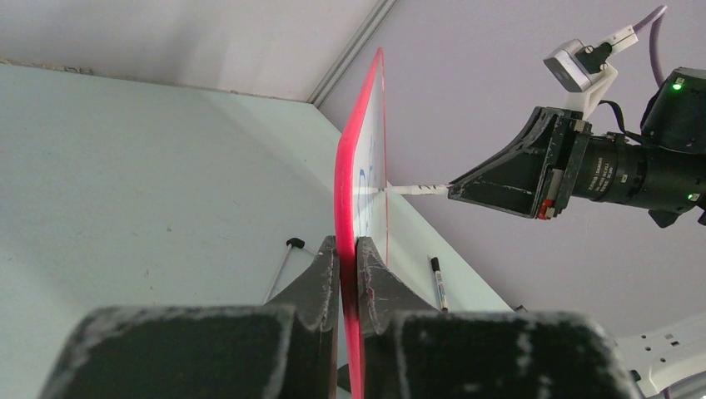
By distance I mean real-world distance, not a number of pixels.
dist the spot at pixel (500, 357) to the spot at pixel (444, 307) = 59.9 centimeters
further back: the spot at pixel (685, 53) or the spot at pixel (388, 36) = the spot at pixel (388, 36)
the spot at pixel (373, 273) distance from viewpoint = 10.0 centimeters
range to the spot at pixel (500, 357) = 3.2 centimeters
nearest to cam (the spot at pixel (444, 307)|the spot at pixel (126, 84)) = the spot at pixel (126, 84)
